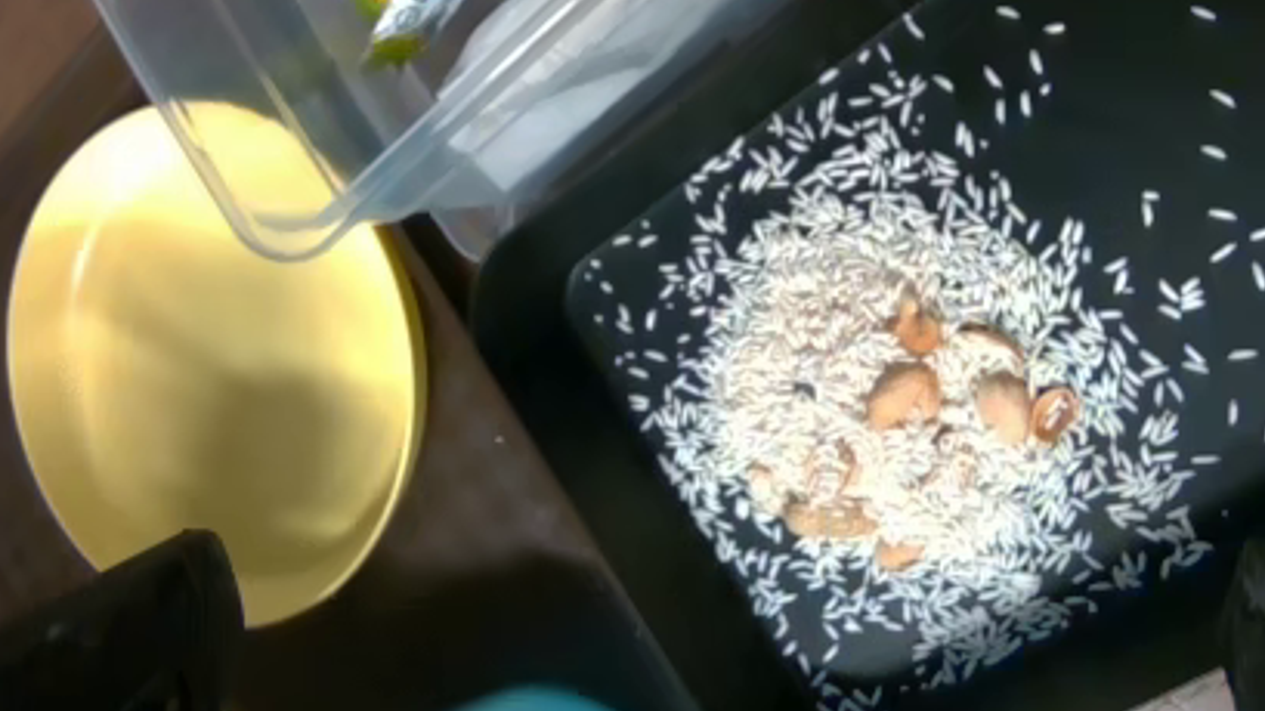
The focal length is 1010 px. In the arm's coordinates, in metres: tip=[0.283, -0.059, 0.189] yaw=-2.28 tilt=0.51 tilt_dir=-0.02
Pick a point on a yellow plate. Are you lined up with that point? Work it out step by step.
Yellow plate: pixel (214, 366)
Where the gripper would land: (955, 359)
Error right in the picture ≈ -0.267 m
Error up in the picture ≈ -0.017 m
Picture right, in the arm's axes = (cos(yaw), sin(yaw)) = (cos(-2.28), sin(-2.28)) = (-0.651, -0.759)
Picture up, in the arm's axes = (-sin(yaw), cos(yaw)) = (0.759, -0.651)
Move = error right × picture right + error up × picture up = -0.267 × (-0.651, -0.759) + (-0.017) × (0.759, -0.651) = (0.161, 0.214) m
Goal = tip + move = (0.283, -0.059) + (0.161, 0.214) = (0.444, 0.155) m
Length of the move = √(0.161² + 0.214²) = 0.268 m
Lined up (within 0.02 m)? 0.268 ≥ 0.02, so no
